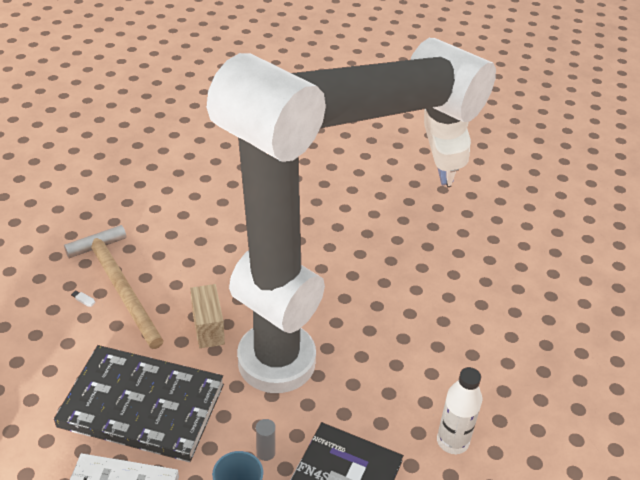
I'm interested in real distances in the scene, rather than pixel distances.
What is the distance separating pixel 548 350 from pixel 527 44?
3.364 feet

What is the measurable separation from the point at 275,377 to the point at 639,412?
58.1 cm

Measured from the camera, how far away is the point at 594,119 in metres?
1.900

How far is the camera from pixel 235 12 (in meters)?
2.197

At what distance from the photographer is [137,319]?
4.530 feet

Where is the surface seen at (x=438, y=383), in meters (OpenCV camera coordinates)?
(0.192, 0.232, 1.336)

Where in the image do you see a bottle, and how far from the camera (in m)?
(460, 412), 1.170 m

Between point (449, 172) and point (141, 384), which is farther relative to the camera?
point (449, 172)

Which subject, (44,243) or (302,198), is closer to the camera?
(44,243)

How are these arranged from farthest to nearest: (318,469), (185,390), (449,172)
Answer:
(449,172), (185,390), (318,469)

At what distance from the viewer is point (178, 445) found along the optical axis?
1.207 m

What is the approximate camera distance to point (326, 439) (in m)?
1.233

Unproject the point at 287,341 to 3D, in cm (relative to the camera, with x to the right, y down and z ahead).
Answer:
(-5.0, 15.6, 126.6)

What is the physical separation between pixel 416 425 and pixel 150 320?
0.471 meters

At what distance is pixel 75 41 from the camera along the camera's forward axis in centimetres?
205.8

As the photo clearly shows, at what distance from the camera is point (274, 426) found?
1.187 metres

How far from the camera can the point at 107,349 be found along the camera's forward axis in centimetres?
133.0

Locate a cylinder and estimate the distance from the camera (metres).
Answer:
(265, 439), 1.182 metres

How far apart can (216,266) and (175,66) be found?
0.692 m
